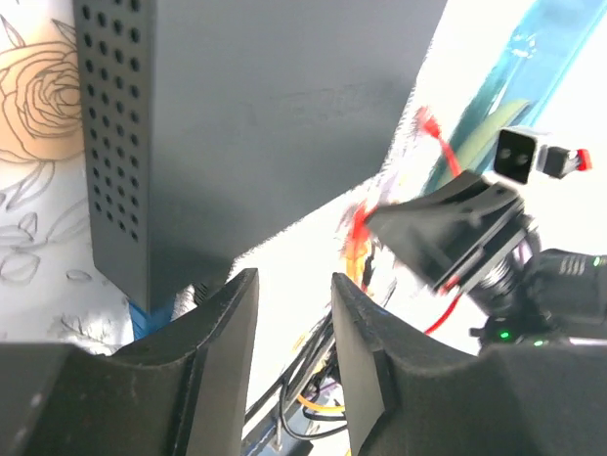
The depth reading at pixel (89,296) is 117 millimeters.
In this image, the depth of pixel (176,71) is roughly 72 millimeters.
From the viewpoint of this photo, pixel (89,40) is 77 millimeters away.
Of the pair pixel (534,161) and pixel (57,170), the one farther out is pixel (534,161).
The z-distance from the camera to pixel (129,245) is 94 millimeters.
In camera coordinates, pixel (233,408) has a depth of 94 millimeters.
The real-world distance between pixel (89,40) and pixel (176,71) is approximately 22 millimeters.
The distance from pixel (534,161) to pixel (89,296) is 342 millimeters.
